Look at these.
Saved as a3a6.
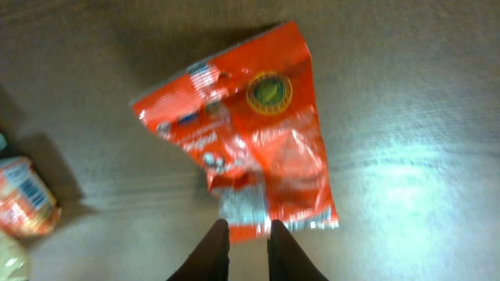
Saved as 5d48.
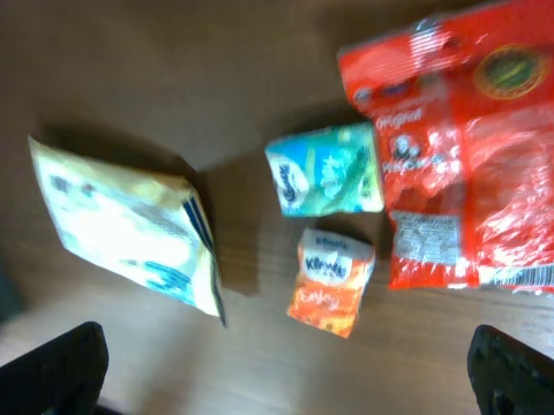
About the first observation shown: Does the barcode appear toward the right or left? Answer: left
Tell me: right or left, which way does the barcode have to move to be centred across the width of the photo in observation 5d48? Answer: left
